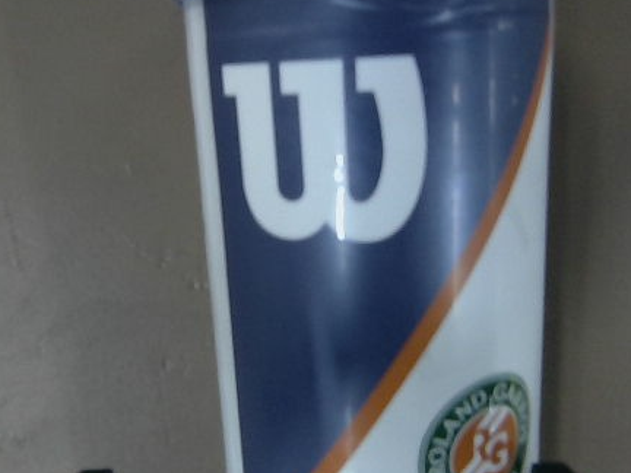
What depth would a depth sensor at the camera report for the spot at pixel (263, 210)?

122 millimeters.

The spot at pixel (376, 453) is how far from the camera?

Its depth is about 131 millimeters.

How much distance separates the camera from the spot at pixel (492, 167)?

Around 122 millimeters.

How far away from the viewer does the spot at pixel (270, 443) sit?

Maybe 136 millimeters.

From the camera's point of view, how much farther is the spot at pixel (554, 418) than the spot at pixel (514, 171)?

The spot at pixel (554, 418) is 94 millimeters farther back.

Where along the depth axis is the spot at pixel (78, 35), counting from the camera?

It's 172 millimeters away.

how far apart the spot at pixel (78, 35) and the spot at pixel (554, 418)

My estimate is 180 millimeters.

